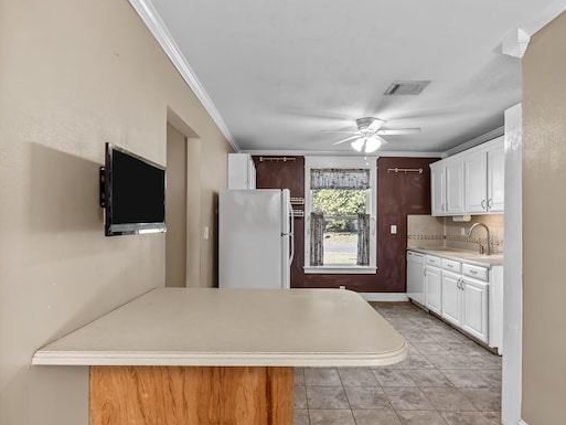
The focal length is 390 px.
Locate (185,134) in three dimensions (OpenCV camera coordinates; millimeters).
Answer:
(-783, -631, 3189)

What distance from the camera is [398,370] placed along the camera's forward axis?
3.29 m

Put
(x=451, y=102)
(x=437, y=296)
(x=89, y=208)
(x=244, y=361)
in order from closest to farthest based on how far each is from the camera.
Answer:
(x=244, y=361) → (x=89, y=208) → (x=451, y=102) → (x=437, y=296)

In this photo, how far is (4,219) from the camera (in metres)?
1.04

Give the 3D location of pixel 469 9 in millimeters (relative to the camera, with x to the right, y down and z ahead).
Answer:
(957, -1041, 2025)

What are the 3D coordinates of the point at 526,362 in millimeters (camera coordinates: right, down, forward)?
(1394, 858, 2212)

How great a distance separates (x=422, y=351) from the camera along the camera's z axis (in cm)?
379

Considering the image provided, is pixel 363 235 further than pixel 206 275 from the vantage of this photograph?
Yes

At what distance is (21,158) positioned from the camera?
112 centimetres

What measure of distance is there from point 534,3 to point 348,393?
2.67 m

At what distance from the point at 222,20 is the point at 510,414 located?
286 cm

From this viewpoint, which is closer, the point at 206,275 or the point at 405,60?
the point at 405,60

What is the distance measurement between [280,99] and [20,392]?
114 inches

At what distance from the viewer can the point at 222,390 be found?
4.38 ft

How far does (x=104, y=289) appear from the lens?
5.24 feet

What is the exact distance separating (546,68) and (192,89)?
2.28m

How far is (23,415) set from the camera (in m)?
1.12

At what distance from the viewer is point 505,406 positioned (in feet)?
7.92

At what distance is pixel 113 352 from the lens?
3.70 feet

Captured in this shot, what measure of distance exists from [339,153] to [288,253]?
2.45 metres

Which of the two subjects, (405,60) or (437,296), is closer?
(405,60)

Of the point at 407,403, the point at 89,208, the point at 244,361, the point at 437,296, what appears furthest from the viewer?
the point at 437,296

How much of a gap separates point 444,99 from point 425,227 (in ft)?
9.66
